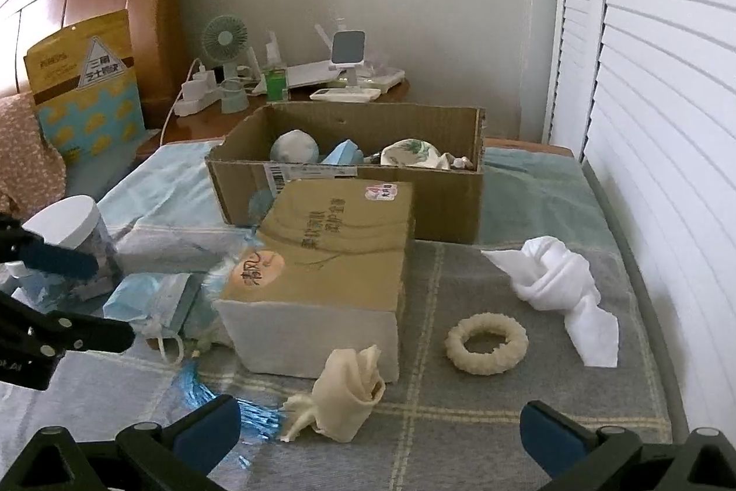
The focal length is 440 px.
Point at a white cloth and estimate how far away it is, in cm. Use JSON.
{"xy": [558, 281], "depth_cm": 24.2}
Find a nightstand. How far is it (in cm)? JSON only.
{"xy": [205, 125], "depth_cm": 75.5}
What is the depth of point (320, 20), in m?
0.852
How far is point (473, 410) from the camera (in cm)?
22.9
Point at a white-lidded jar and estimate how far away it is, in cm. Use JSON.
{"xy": [79, 234], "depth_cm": 27.1}
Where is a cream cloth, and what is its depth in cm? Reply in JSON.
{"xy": [348, 397], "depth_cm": 19.4}
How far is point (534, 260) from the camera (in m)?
0.256
